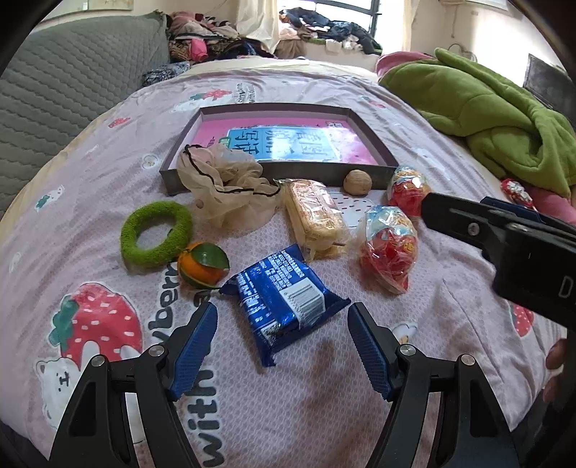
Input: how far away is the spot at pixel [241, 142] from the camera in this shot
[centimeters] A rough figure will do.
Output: Roughly 31cm.
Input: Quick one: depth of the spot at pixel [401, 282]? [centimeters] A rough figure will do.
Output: The camera is 15cm from the spot at pixel [401, 282].
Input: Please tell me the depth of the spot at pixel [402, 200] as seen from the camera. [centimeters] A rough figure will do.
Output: The spot at pixel [402, 200] sits about 21cm away.
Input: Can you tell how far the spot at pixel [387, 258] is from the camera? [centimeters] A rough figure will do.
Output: The depth is 15cm.
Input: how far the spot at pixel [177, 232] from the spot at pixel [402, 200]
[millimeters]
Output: Straight line: 225mm.
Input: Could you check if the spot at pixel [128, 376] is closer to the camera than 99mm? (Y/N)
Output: Y
